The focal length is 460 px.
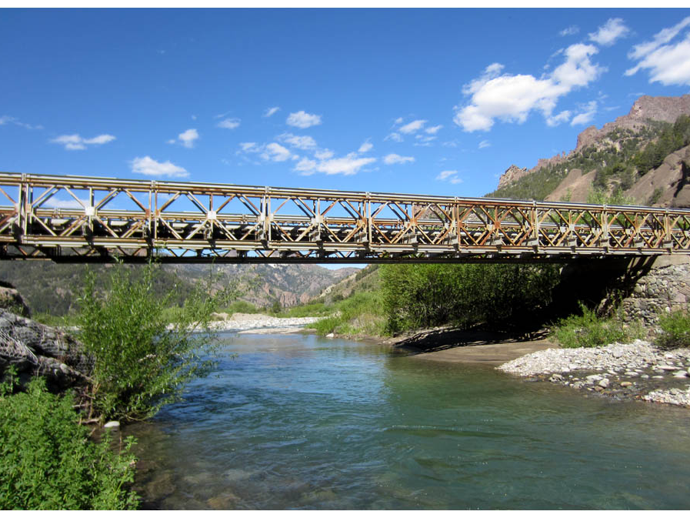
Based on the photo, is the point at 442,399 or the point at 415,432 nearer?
the point at 415,432

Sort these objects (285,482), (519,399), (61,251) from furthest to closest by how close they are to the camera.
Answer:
(61,251), (519,399), (285,482)

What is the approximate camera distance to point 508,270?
31.0 meters

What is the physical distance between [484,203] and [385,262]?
5.26 meters

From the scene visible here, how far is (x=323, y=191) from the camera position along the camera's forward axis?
1864 cm

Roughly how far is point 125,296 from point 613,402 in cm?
1367

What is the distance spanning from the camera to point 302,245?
17.9 meters

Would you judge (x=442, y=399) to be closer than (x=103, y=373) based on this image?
No

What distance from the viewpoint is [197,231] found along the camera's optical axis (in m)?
17.0

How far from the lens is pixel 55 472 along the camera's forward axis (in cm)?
590

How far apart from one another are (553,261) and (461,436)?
640 inches

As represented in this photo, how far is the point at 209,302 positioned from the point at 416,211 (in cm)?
1067

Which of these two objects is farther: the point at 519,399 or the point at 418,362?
the point at 418,362

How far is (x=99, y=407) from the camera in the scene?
11.5 metres

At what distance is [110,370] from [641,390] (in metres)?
14.9

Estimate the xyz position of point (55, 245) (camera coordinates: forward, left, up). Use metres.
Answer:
(15.58, 9.74, 0.44)

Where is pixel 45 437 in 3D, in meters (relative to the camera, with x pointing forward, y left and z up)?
(6.06, 3.92, -2.33)

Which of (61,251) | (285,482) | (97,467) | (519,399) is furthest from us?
(61,251)

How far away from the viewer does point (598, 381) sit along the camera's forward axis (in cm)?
1549

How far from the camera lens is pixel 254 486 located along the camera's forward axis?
7977 mm

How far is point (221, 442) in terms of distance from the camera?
1036 cm

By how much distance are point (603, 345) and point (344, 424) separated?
14.3 meters

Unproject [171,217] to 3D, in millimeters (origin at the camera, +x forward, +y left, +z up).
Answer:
(16718, 6277, 1501)
